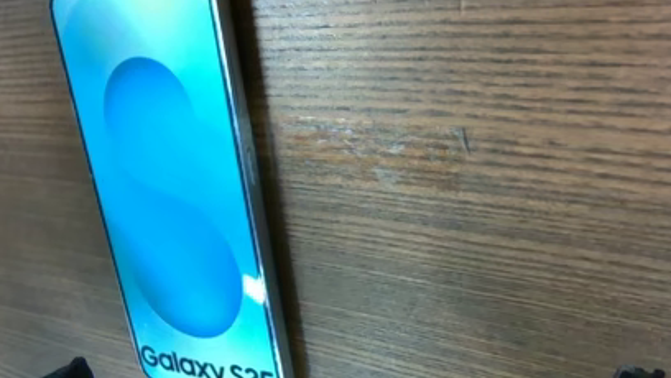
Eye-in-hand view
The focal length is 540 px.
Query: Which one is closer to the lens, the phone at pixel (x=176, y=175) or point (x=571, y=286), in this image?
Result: point (x=571, y=286)
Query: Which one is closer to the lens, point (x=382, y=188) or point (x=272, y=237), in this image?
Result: point (x=382, y=188)
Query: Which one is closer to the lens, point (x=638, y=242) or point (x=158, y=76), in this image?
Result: point (x=638, y=242)
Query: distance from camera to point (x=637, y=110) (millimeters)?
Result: 113
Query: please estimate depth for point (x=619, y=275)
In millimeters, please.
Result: 123
